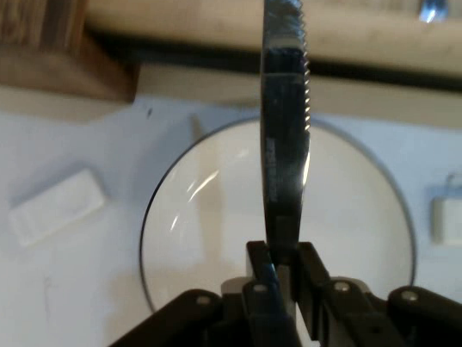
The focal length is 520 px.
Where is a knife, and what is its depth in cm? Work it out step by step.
Position in the image: (285, 73)
Edges: (261, 119), (309, 119)
Size in the image = 309 - 261 = 48 px
Physical size ≈ 1.4 cm
Depth = focal length × physical size / size in the image = 520 × 1.4 / 48 = 15.2 cm
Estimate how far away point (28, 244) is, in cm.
40.6
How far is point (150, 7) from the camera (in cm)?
27.4
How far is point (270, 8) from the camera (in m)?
0.157
